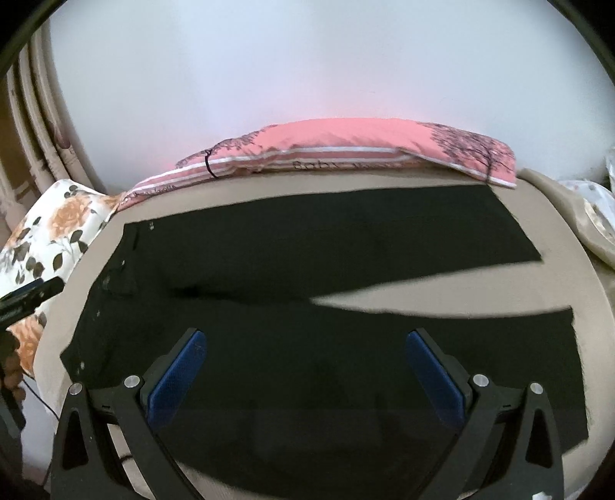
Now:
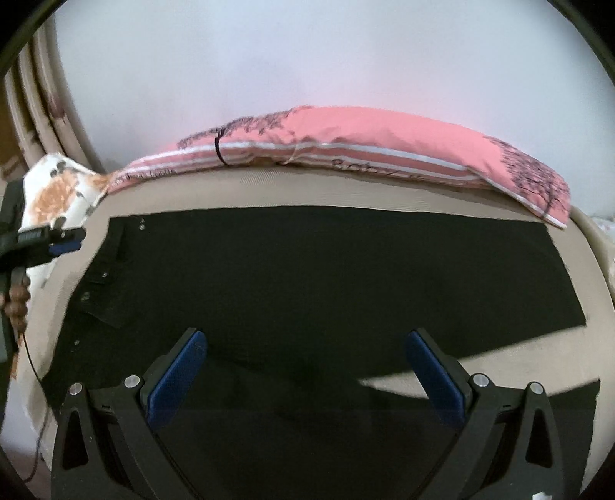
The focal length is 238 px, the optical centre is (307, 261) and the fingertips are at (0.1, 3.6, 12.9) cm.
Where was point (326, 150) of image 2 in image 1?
[286, 155]
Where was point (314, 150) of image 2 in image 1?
[278, 157]
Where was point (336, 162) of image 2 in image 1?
[296, 164]
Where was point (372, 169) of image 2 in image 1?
[323, 164]
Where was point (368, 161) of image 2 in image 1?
[319, 159]
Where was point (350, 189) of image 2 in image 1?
[309, 181]
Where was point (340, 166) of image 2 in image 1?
[299, 166]
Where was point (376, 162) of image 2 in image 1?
[324, 159]
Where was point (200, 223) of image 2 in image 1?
[198, 221]
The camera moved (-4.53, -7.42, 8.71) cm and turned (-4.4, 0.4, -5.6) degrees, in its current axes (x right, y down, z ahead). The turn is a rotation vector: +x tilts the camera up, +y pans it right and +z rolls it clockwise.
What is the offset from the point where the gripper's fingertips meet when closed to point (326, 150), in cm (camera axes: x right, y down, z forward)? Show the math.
Same point in image 1: (286, 155)
Lens distortion: too large to triangulate
Depth by eye ≈ 30.1 cm
Right of the camera ≈ 2.7 cm
Down from the camera ≈ -15.2 cm
Offset = (right, down, depth) − fingertips = (2.7, -15.2, 30.1) − (0.1, 3.6, 12.9) = (2.6, -18.8, 17.2) cm
Would closing now pinch that exact spot? no
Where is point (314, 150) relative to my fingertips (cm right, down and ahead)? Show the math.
Same point in image 1: (278, 157)
Lens distortion: too large to triangulate
Depth by eye ≈ 30.5 cm
Right of the camera ≈ 1.0 cm
Down from the camera ≈ -15.4 cm
Offset = (right, down, depth) − fingertips = (1.0, -15.4, 30.5) − (0.1, 3.6, 12.9) = (0.9, -19.0, 17.6) cm
Would closing now pinch that exact spot? no
